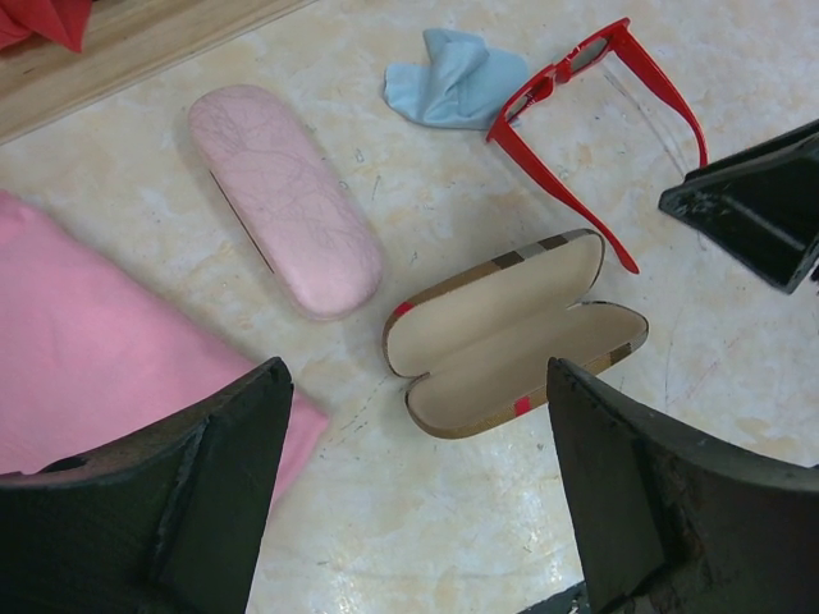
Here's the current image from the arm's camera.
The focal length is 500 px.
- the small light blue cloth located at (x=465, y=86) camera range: 0.365 meters
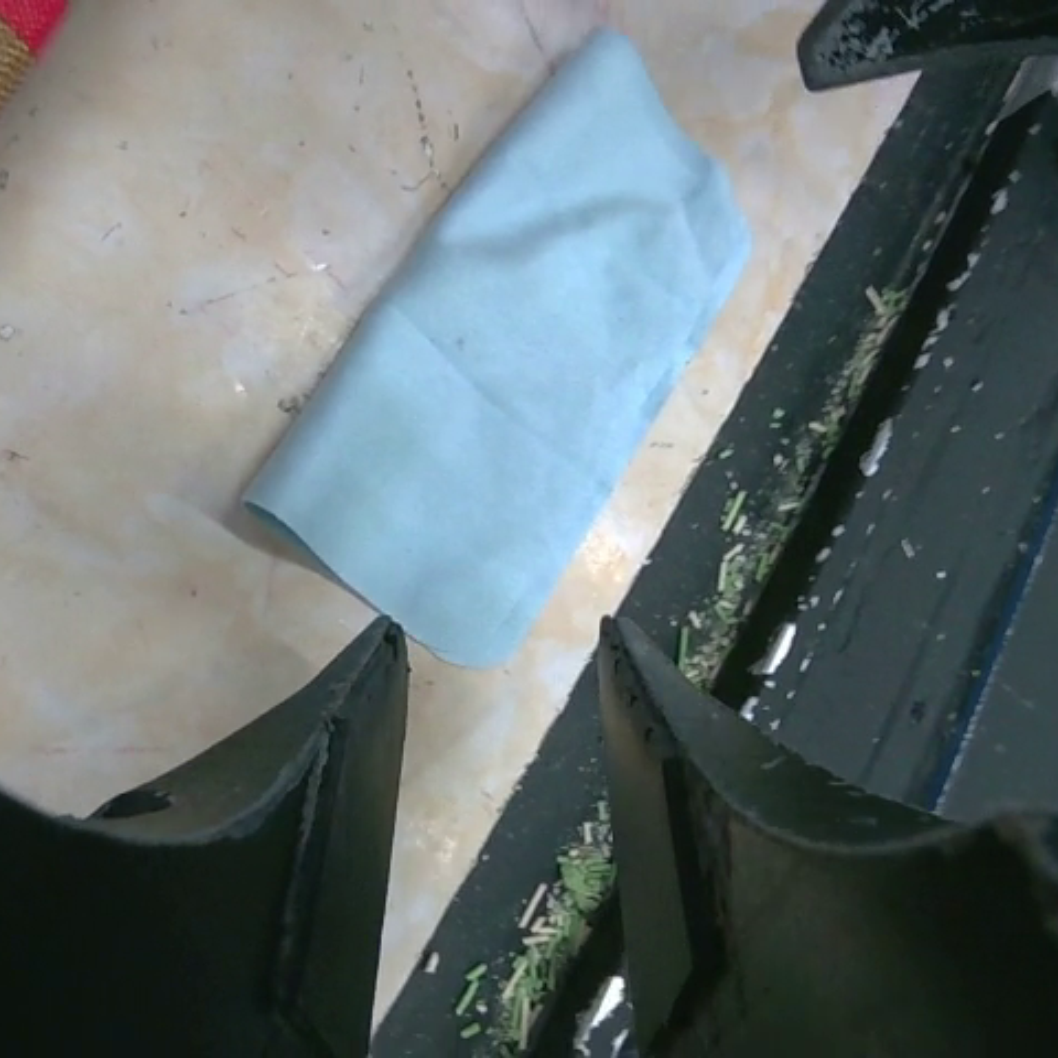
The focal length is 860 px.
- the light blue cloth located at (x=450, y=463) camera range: 0.182 meters
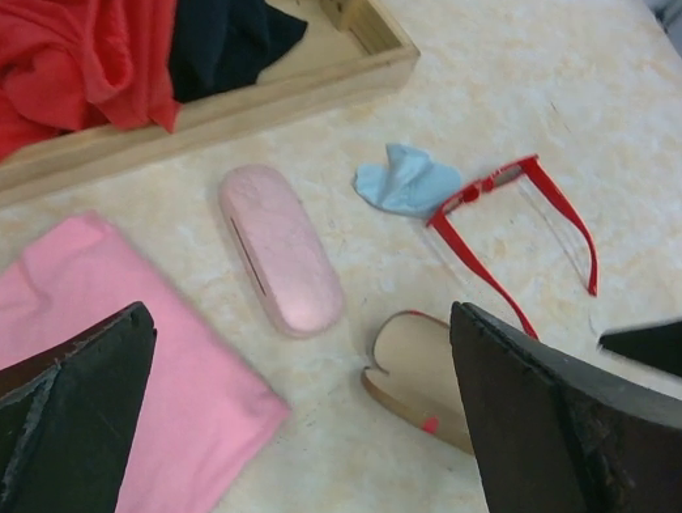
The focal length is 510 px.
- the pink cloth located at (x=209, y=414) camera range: 0.357 meters
